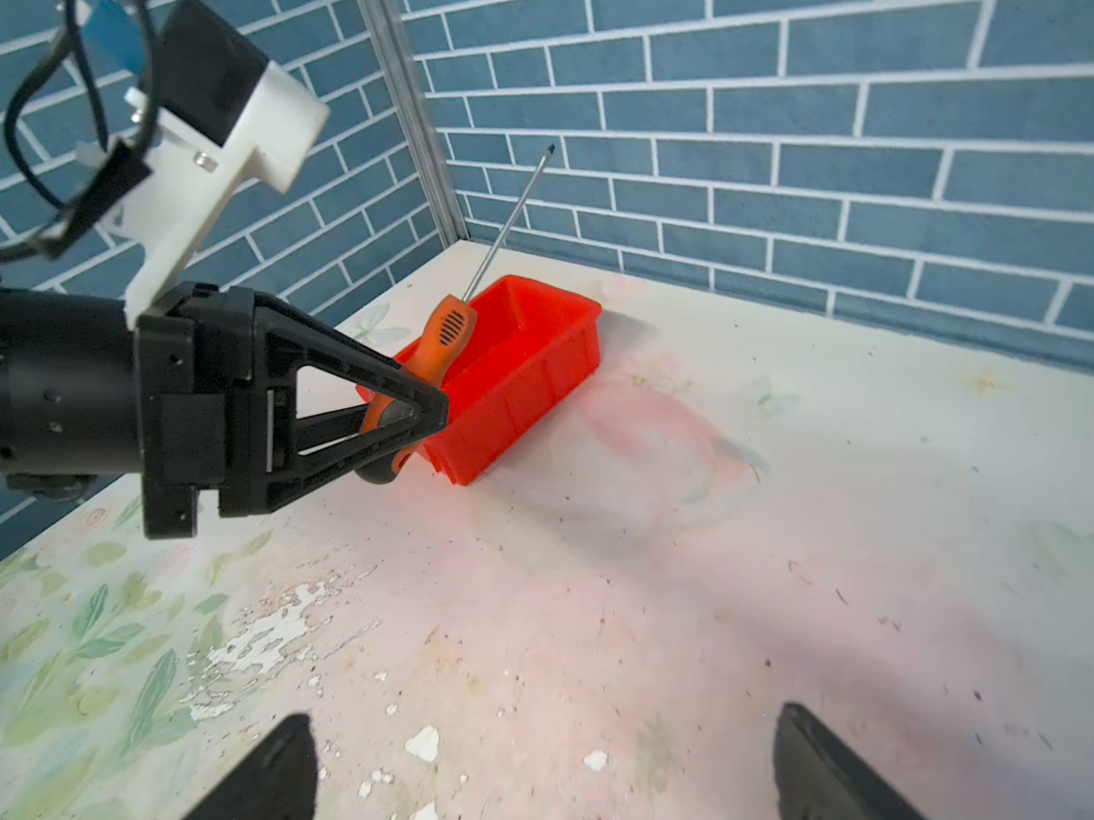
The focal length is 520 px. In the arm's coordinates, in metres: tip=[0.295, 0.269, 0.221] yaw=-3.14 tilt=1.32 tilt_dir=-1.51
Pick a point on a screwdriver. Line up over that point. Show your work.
Screwdriver: pixel (443, 322)
Where the gripper would land: below the picture
Offset right in the picture ≈ -0.035 m
Offset up in the picture ≈ 0.147 m
Picture right, in the arm's axes = (cos(yaw), sin(yaw)) = (cos(-3.14), sin(-3.14)) = (-1.000, -0.002)
Picture up, in the arm's axes = (-sin(yaw), cos(yaw)) = (0.002, -1.000)
Move = offset right × picture right + offset up × picture up = -0.035 × (-1.000, -0.002) + 0.147 × (0.002, -1.000) = (0.035, -0.147) m
Target = tip + move = (0.295, 0.269) + (0.035, -0.147) = (0.330, 0.122) m
Distance to move = √(0.035² + (-0.147)²) = 0.151 m
Lined up to begin with (within 0.02 m)? 0.151 ≥ 0.02, so no
